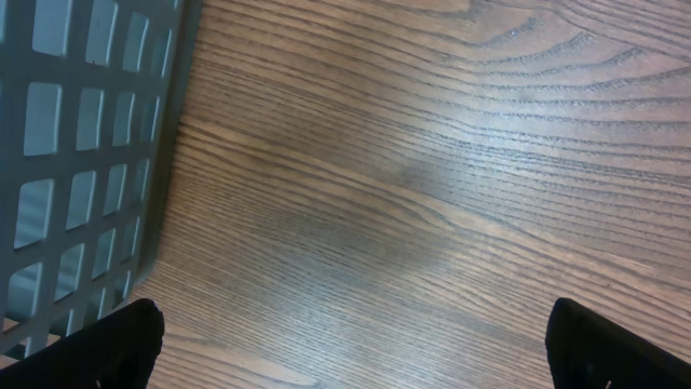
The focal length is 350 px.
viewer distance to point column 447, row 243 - 0.238 m.
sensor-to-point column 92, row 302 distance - 0.185 m.
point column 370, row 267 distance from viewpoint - 0.247 m.
